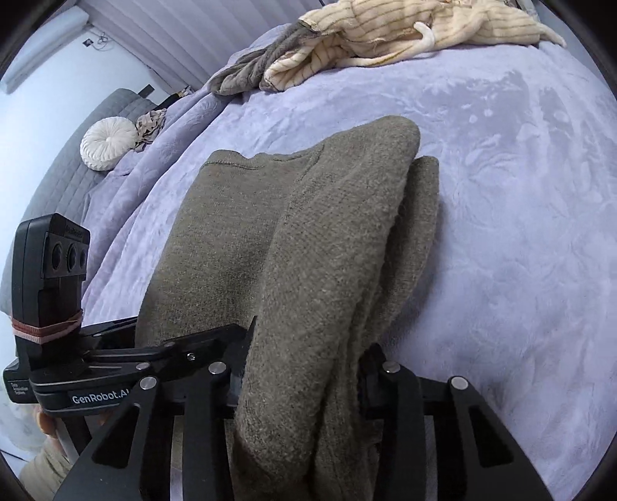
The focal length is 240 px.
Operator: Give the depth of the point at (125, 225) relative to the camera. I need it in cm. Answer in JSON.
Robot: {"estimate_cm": 48.5}
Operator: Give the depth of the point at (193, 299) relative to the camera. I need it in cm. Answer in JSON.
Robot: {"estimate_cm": 13.0}
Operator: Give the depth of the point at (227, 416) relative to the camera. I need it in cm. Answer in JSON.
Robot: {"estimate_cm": 6.6}
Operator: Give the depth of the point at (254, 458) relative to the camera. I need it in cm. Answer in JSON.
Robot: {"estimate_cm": 5.8}
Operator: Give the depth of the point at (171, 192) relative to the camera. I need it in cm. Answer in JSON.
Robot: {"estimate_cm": 37.9}
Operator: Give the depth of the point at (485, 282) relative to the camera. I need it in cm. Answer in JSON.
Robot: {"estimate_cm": 10.9}
